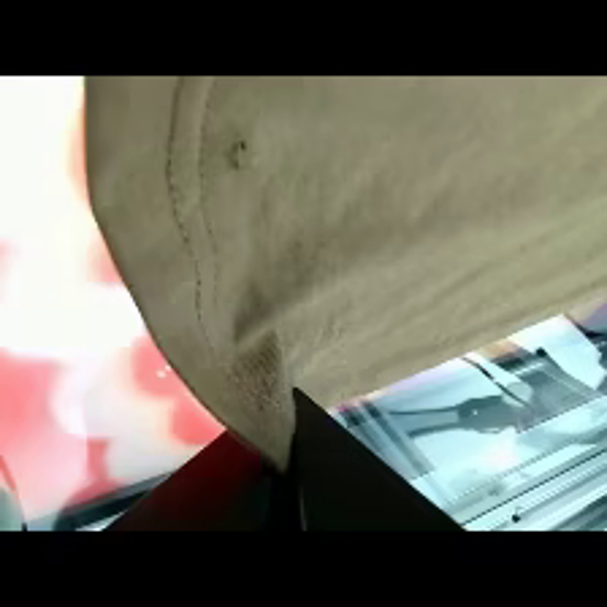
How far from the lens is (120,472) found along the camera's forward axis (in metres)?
0.214

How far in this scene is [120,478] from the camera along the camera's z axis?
21.5 cm

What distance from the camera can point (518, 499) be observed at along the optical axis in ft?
1.296

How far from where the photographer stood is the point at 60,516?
0.211 metres

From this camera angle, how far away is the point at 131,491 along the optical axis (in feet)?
0.730
